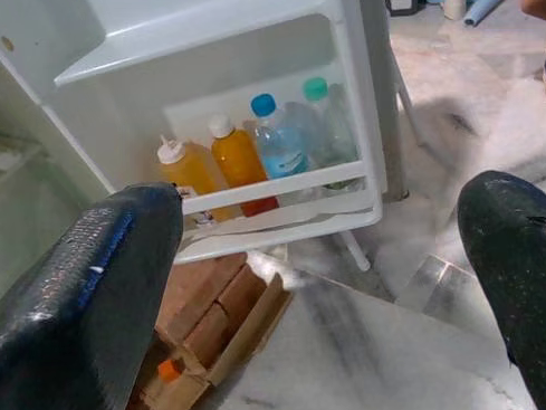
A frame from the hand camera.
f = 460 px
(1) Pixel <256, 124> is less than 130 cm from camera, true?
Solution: Yes.
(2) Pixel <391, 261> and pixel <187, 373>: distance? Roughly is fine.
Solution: Just about 46 cm.
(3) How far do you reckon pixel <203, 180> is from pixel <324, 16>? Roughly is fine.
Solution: Best guess: 28 cm.
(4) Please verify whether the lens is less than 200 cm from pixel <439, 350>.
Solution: Yes.
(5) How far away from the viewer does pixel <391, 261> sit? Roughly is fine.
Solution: Around 95 cm.
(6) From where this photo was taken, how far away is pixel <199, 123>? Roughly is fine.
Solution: That's 61 cm.
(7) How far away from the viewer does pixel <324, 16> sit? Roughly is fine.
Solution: Roughly 49 cm.
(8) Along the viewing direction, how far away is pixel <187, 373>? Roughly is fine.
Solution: It's about 90 cm away.
